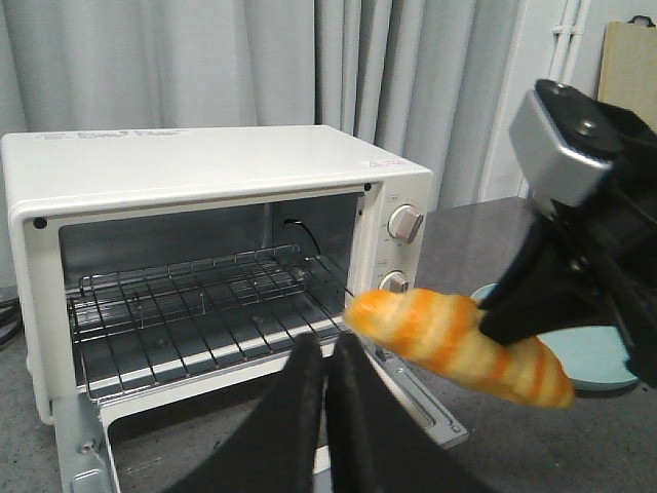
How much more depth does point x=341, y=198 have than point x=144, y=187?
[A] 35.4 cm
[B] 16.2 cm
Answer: B
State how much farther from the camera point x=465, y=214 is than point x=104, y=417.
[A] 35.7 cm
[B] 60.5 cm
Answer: B
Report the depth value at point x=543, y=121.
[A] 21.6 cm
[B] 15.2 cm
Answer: A
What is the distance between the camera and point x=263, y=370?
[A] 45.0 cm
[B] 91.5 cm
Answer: A
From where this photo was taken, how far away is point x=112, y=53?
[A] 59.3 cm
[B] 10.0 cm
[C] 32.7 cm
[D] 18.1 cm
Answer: A
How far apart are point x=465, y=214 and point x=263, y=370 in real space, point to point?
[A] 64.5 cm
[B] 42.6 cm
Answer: A
